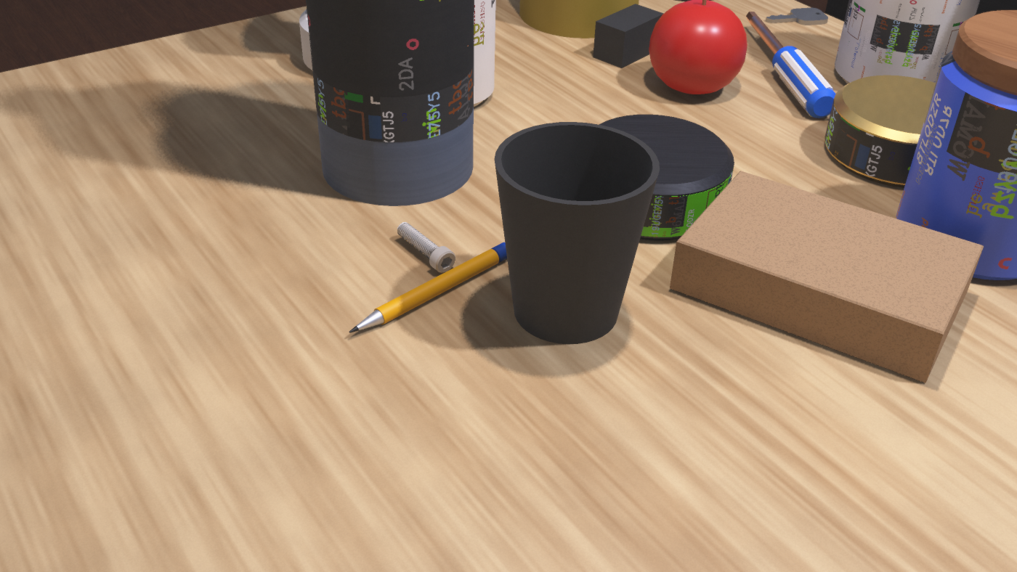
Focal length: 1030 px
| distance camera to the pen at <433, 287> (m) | 0.50 |
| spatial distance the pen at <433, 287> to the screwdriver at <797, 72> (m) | 0.32 |
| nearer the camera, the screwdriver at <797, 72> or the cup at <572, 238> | cup |
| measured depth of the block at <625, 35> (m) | 0.71 |
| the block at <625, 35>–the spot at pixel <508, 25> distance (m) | 0.11 |
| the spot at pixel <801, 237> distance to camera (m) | 0.50 |
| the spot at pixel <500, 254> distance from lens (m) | 0.52 |
